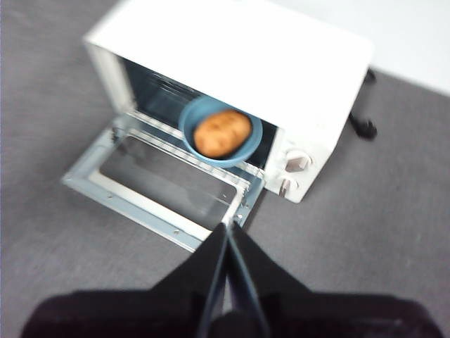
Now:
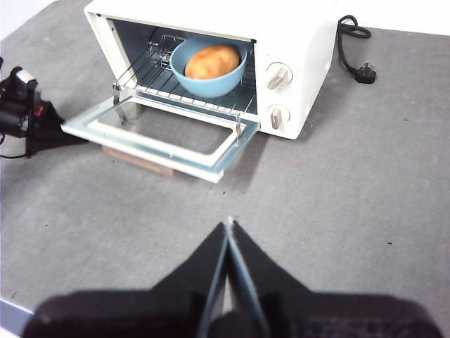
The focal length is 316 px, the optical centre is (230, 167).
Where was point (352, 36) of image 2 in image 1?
hidden
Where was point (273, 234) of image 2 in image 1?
hidden
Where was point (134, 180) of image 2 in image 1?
[130, 224]
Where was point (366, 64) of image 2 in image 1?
[369, 121]
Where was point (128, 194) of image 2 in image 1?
[123, 240]
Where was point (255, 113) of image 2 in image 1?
[261, 168]
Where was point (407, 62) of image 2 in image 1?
[406, 120]
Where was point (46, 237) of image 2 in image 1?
[36, 282]
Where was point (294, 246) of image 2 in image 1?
hidden
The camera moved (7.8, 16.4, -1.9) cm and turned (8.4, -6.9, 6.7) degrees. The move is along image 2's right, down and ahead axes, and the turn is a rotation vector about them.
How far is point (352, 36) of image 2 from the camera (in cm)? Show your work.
In image 1: hidden, so can't triangulate
Estimated depth ≈ 71.5 cm
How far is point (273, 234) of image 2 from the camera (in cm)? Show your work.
In image 1: hidden, so can't triangulate
Estimated depth ≈ 46.0 cm
